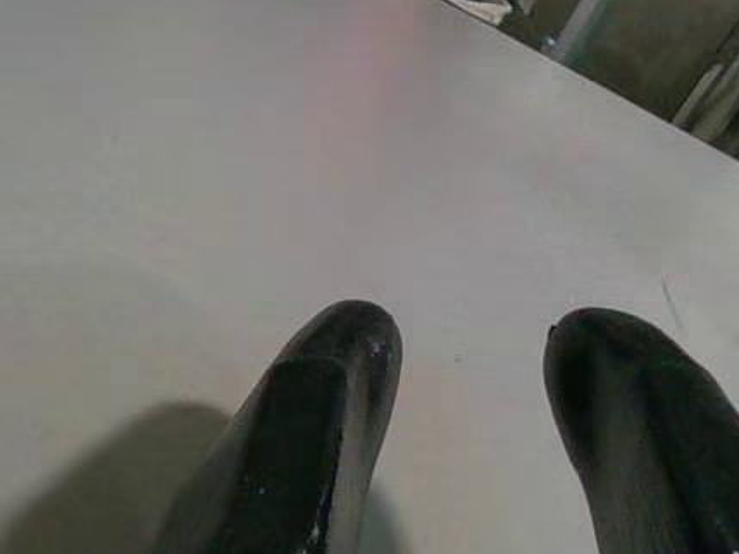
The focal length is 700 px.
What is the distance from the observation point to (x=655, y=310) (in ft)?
0.783

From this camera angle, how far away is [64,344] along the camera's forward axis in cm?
11.5

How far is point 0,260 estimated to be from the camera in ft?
0.408

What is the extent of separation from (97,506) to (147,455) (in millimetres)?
11

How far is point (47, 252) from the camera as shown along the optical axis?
131 mm

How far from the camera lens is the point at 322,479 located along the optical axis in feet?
0.211

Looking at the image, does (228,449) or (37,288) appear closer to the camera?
(228,449)

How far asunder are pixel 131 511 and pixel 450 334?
0.289 ft

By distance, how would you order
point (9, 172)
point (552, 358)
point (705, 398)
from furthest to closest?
point (9, 172), point (552, 358), point (705, 398)

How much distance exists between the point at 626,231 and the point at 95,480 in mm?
253

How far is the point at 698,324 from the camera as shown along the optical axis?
0.808ft

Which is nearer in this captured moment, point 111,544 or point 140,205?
point 111,544

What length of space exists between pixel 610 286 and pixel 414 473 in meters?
0.141

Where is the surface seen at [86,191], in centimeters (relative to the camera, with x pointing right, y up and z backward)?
(-5.9, 1.8, -15.1)

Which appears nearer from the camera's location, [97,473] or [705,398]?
[705,398]

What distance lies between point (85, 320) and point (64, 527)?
40mm

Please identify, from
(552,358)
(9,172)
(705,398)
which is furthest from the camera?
(9,172)

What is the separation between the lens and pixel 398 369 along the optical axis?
0.118 m

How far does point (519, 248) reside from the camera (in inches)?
9.00

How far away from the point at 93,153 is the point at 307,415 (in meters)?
0.115

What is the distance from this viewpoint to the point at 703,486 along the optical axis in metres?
0.060

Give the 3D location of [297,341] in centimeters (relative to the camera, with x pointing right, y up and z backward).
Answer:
(-0.9, -0.9, -9.3)

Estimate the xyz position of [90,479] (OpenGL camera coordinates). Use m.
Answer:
(-0.038, -0.028, -0.098)
